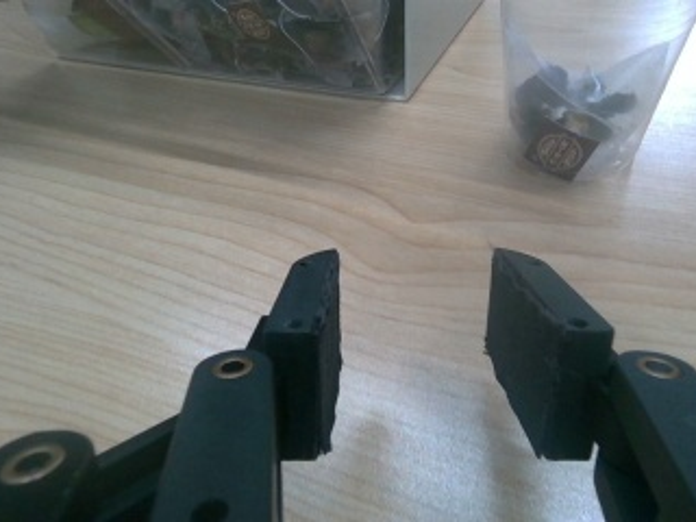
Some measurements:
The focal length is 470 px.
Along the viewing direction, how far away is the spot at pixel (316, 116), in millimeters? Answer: 226
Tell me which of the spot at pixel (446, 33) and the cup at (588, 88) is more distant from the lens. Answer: spot at pixel (446, 33)
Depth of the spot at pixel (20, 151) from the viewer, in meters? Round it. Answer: 0.25
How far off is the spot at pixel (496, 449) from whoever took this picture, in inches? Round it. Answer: 4
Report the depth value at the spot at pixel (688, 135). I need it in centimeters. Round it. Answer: 17
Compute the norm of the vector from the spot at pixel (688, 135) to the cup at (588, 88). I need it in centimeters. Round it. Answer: 6
